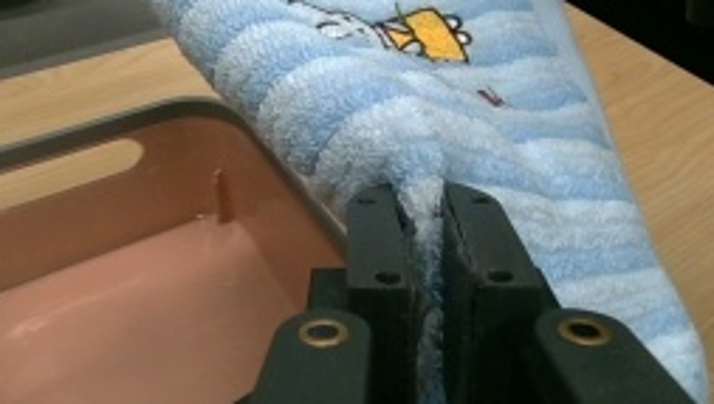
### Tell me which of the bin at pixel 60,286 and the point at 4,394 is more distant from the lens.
bin at pixel 60,286

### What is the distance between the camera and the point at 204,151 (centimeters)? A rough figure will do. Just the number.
35

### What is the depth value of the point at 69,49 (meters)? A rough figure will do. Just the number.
1.56

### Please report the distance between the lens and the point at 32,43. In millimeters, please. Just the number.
1566

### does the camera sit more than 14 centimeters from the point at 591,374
Nope

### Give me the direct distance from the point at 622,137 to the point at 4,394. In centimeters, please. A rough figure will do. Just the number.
45

